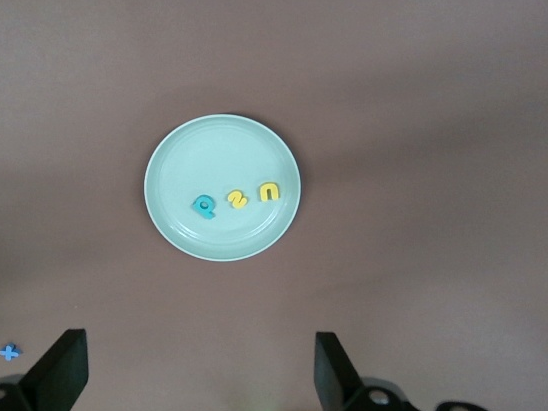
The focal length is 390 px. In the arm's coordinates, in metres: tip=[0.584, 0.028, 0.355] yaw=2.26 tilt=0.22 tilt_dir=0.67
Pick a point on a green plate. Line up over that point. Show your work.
Green plate: pixel (208, 153)
Going straight down, the gripper lands at: (219, 154)
Error right in the image ≈ -0.014 m
Error up in the image ≈ 0.001 m
Image right, in the arm's axes = (cos(yaw), sin(yaw)) = (cos(2.26), sin(2.26)) = (-0.636, 0.772)
Image up, in the arm's axes = (-sin(yaw), cos(yaw)) = (-0.772, -0.636)
Move = error right × image right + error up × image up = -0.014 × (-0.636, 0.772) + 0.001 × (-0.772, -0.636) = (0.008, -0.011) m
New position = tip + move = (0.584, 0.028) + (0.008, -0.011) = (0.592, 0.017) m
Distance to move = √(0.008² + (-0.011)²) = 0.014 m
Lined up before the move (within 0.02 m)? 0.014 < 0.02, so yes
